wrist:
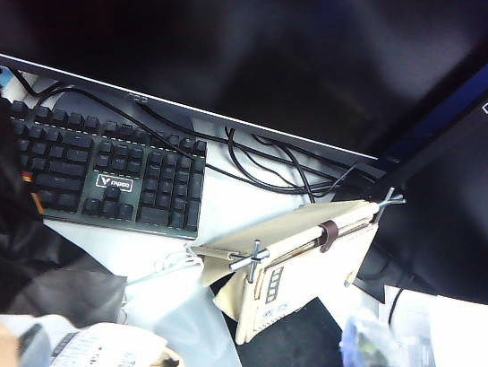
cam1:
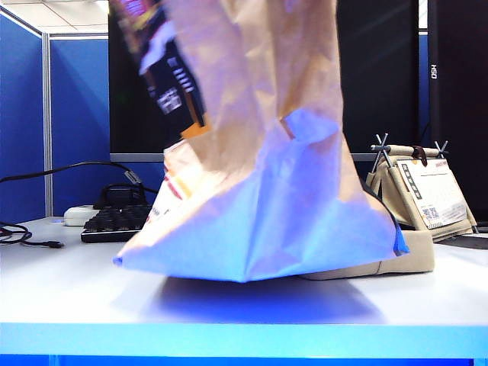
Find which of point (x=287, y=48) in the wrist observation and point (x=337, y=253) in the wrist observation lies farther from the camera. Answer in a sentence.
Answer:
Comparing how far point (x=287, y=48) in the wrist observation and point (x=337, y=253) in the wrist observation are from the camera, the farther is point (x=337, y=253) in the wrist observation.
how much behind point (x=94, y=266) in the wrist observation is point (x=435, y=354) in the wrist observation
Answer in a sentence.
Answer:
Seen from the camera, point (x=435, y=354) in the wrist observation lies further off than point (x=94, y=266) in the wrist observation by about 10.5 cm.
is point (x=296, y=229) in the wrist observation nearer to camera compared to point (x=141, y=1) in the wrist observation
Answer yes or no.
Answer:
no
